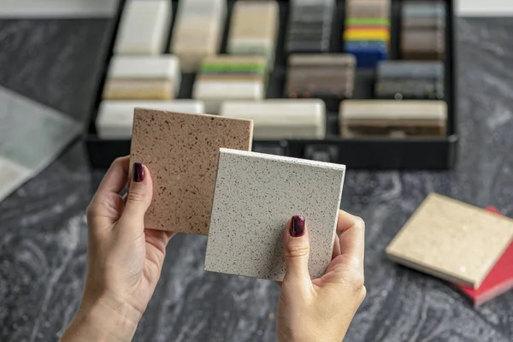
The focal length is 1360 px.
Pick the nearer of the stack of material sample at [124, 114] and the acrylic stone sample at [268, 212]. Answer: The acrylic stone sample
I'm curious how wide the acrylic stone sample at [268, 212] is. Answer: 11.1 cm
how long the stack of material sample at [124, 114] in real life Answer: 11.0 cm
